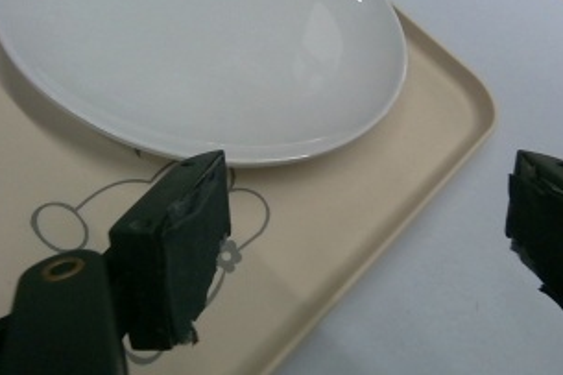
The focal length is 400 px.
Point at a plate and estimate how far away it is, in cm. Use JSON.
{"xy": [209, 39], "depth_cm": 21.8}
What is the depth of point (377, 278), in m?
0.174
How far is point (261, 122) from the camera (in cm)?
19.7
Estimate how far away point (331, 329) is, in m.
0.156
